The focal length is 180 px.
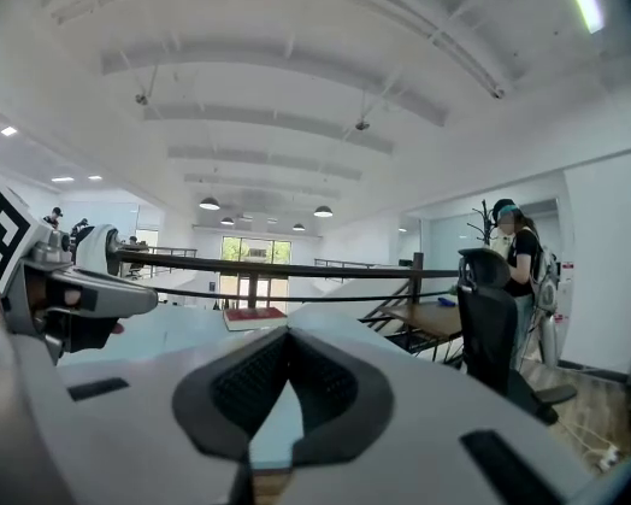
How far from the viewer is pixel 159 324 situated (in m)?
0.584

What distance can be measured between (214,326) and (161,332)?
0.745ft

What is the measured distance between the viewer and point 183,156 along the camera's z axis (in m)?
3.601

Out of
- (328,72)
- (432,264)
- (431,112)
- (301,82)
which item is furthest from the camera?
(432,264)

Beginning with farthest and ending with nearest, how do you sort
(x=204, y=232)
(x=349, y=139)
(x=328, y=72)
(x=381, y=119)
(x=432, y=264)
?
1. (x=204, y=232)
2. (x=432, y=264)
3. (x=349, y=139)
4. (x=381, y=119)
5. (x=328, y=72)

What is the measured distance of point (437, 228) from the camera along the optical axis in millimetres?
4720

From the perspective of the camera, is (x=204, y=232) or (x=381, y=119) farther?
(x=204, y=232)

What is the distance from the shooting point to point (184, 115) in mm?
2388

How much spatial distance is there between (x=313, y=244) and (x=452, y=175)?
4.951 meters

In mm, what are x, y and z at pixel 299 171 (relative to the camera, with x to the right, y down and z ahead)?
(-440, -2325, 4938)

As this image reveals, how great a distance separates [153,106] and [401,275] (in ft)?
15.255

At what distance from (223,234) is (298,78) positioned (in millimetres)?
5076

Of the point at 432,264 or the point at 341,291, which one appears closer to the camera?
the point at 341,291

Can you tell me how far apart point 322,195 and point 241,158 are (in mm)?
2935

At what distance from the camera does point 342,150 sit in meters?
4.115

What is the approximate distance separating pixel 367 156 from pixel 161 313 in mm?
5016

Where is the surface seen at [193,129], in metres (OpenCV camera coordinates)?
(-2.633, -2.704, 2.969)

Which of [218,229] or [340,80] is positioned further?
[218,229]

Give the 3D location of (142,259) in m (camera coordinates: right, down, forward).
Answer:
(-1.082, 0.062, 0.861)

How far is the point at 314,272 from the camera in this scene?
1.255 m

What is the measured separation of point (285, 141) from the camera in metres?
3.803

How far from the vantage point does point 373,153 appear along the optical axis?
4.179m

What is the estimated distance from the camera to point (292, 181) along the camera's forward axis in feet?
18.109
